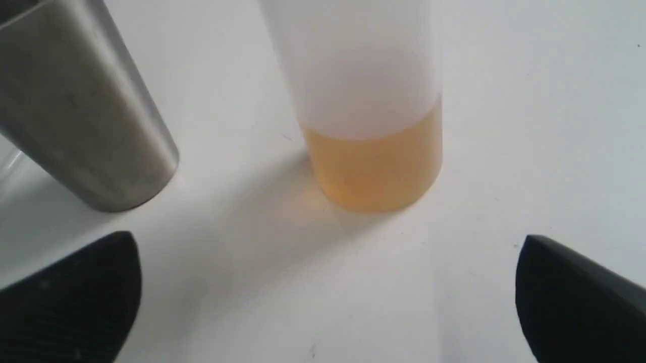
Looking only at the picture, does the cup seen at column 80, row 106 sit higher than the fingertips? Yes
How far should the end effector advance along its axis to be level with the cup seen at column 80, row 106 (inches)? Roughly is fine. 3
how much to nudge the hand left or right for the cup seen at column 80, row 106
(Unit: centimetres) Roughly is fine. left by 11
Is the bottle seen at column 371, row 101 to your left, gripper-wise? No
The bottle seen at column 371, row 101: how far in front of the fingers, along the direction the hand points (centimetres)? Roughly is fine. 6
